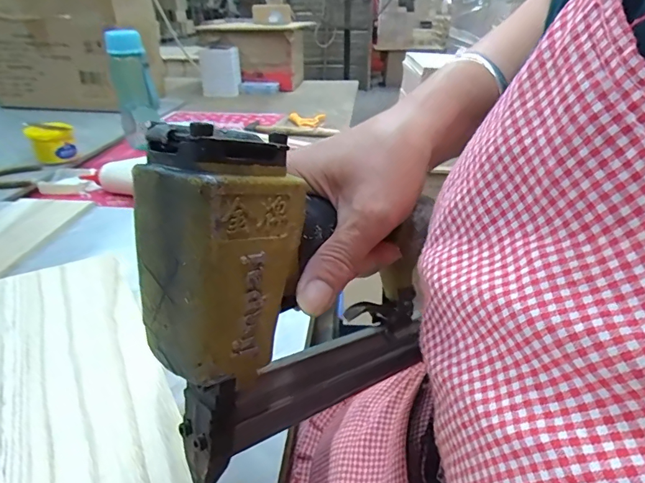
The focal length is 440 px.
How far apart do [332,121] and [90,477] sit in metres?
1.07

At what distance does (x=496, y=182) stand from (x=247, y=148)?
9.3 centimetres

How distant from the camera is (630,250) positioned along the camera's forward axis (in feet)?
0.38

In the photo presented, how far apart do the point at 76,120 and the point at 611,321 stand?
1442 mm

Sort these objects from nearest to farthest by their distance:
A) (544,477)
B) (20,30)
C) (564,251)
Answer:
1. (544,477)
2. (564,251)
3. (20,30)

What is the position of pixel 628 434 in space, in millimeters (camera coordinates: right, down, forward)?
(70, 44, 100)

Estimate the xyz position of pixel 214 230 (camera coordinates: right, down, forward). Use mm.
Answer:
(-39, -4, 160)

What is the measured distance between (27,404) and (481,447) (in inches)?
10.28

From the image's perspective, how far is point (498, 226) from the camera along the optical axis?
0.511ft

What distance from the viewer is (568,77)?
13.4cm

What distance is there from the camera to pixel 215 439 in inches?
7.93

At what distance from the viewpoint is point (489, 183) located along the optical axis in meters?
0.16

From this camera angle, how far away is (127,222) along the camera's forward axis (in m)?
0.64

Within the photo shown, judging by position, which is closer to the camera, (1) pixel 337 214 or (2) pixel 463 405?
(2) pixel 463 405

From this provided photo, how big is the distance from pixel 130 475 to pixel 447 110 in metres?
0.26

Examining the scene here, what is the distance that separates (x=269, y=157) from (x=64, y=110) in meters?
1.32

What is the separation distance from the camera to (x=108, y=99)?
1.19 m

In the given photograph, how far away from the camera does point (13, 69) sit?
1.19 meters

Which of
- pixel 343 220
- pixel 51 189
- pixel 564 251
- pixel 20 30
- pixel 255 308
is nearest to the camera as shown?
pixel 564 251

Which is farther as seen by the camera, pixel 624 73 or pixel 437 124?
pixel 437 124

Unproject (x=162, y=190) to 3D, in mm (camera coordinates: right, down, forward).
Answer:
(-61, -19, 165)

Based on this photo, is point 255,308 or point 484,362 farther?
point 255,308

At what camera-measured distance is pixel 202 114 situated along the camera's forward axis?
1.28m
